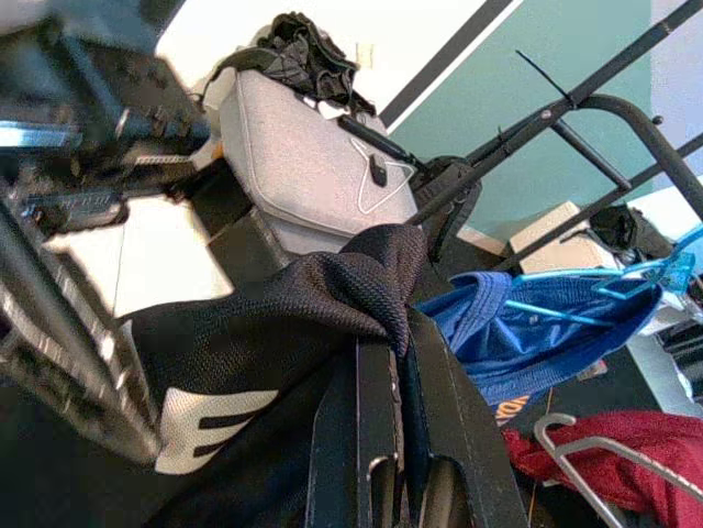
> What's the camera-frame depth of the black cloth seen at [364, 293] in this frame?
3.5 inches
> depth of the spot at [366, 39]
45.0 inches
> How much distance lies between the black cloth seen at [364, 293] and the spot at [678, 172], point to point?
18.9 inches
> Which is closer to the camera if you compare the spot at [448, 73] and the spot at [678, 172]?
the spot at [678, 172]
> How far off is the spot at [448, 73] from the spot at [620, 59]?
30.8 inches
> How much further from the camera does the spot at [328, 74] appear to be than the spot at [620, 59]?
20.4 inches
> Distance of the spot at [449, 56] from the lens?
48.3 inches
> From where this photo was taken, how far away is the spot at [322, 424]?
2.8 inches
